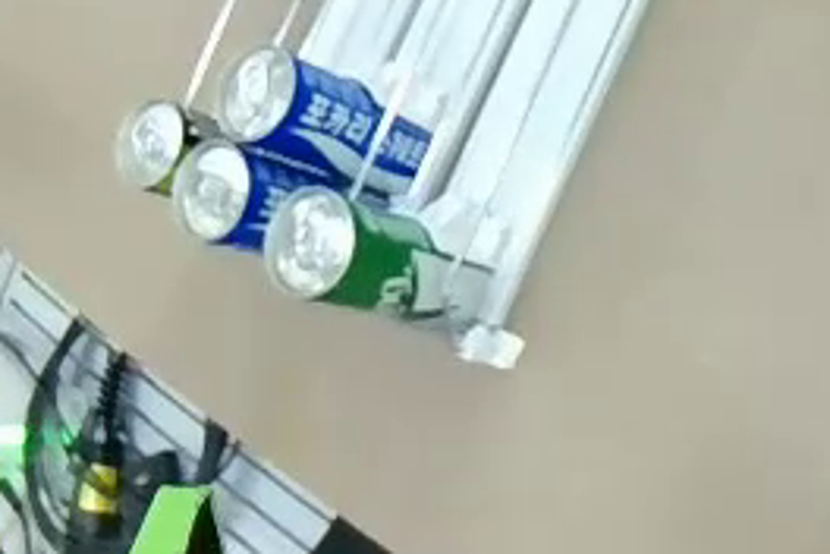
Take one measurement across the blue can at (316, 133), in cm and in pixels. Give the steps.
Physical size ~ 5.0 cm
Endpoints: (302, 166), (342, 76)
Size in pixels = sqrt((342 - 302)**2 + (166 - 76)**2) = 98 px
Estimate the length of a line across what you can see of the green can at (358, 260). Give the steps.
Physical size ~ 4.7 cm
Endpoints: (349, 307), (370, 209)
Size in pixels = sqrt((370 - 349)**2 + (307 - 209)**2) = 100 px
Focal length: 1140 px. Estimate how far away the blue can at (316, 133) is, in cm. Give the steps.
Distance = focal length * physical size / size in pixels = 1140 * 5.0 / 98 = 58.2 cm
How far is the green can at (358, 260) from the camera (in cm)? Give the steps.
Distance = focal length * physical size / size in pixels = 1140 * 4.7 / 100 = 53.6 cm
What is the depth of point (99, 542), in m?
0.855
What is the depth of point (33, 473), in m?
0.915
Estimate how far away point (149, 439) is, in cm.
90.9
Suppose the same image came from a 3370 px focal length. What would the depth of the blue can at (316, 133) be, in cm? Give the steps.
Distance = focal length * physical size / size in pixels = 3370 * 5.0 / 98 = 171.9 cm
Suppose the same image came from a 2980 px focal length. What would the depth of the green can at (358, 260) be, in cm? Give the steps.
Distance = focal length * physical size / size in pixels = 2980 * 4.7 / 100 = 140.1 cm
